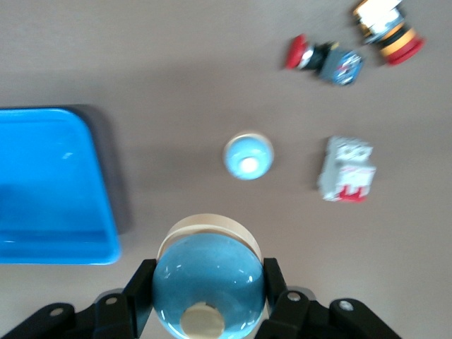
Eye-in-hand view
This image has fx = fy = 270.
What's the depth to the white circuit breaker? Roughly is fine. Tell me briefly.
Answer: The white circuit breaker lies at roughly 319 millimeters from the camera.
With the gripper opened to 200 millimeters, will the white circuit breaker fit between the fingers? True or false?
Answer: true
